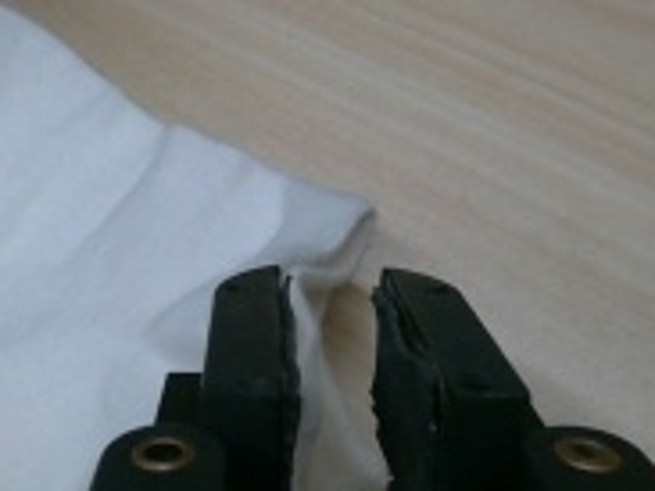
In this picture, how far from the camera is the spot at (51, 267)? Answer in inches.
6.7 inches.
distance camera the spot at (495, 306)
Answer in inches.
6.1 inches.
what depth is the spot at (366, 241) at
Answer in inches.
6.2 inches.
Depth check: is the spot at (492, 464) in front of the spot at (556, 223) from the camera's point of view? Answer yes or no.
Yes.
